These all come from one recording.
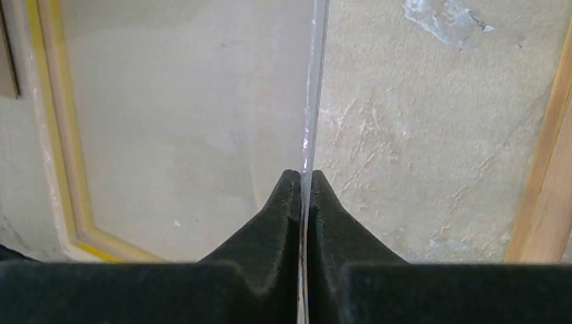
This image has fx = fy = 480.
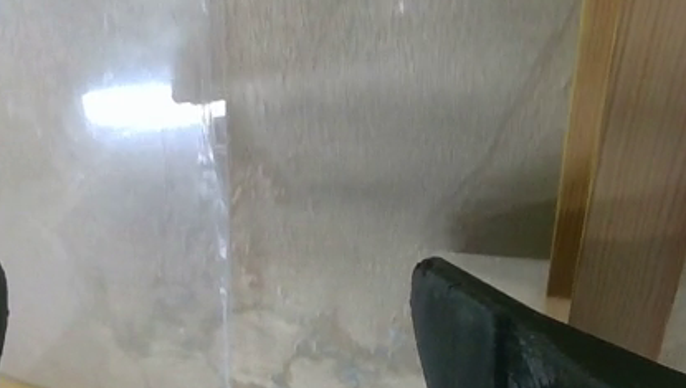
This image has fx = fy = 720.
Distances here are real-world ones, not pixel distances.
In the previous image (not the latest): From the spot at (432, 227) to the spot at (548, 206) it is 5.6 cm.
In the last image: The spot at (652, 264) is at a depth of 12.9 cm.
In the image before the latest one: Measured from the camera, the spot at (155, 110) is 30.2 cm away.
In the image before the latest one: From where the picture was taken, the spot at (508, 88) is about 18.9 cm away.
